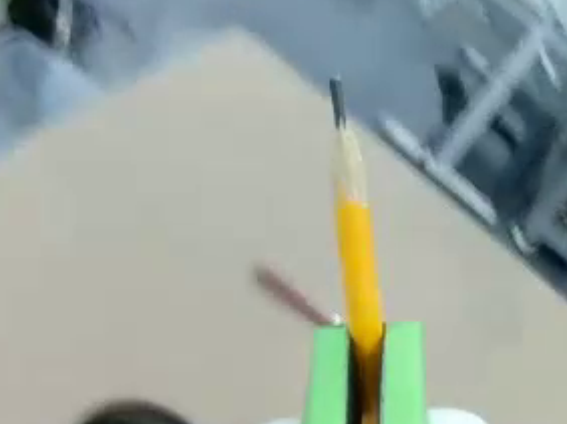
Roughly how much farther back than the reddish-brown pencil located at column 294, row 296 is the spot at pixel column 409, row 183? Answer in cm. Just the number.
17.9

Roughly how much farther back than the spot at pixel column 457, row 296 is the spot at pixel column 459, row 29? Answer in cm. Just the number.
288.4

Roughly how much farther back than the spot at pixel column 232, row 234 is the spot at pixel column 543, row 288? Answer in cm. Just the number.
14.8

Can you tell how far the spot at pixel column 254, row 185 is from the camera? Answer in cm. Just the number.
66.7

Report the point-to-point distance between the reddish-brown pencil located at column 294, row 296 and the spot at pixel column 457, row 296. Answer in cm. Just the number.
18.7

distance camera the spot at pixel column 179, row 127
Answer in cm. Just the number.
66.9

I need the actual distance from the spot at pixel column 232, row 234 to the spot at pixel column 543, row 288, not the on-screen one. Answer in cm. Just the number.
36.7

